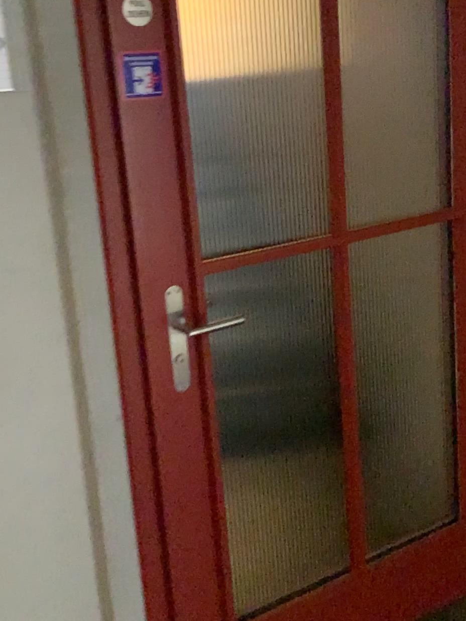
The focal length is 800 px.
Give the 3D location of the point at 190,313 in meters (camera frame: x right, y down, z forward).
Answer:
(-0.09, 0.00, 1.66)

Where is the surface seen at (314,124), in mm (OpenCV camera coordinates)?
(185, -420, 1786)

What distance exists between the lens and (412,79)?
2.26 metres

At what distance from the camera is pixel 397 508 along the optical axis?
2.66 m

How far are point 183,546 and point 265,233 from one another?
2.35ft

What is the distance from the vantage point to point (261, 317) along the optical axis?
1823mm

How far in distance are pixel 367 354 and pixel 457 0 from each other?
112cm

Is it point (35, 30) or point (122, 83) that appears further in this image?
point (122, 83)

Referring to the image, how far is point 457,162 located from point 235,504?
102cm

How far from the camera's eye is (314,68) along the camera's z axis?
1757mm

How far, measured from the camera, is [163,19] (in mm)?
1512

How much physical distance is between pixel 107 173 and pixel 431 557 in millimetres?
1438

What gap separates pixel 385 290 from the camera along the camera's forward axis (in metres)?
2.48

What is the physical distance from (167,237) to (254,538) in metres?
0.77

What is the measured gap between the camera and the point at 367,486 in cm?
266

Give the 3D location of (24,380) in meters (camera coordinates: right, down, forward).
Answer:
(-0.38, 0.13, 1.47)

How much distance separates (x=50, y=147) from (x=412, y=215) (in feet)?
3.99

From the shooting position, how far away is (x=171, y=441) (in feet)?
5.71

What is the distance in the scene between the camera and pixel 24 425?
58.5 inches
